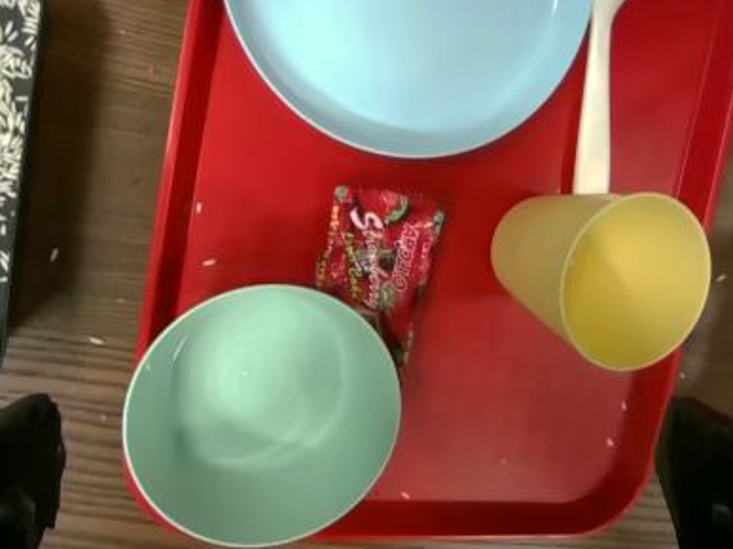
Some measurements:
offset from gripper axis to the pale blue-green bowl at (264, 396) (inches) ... 2 to the left and 6 down
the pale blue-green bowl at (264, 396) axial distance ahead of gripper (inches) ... 6
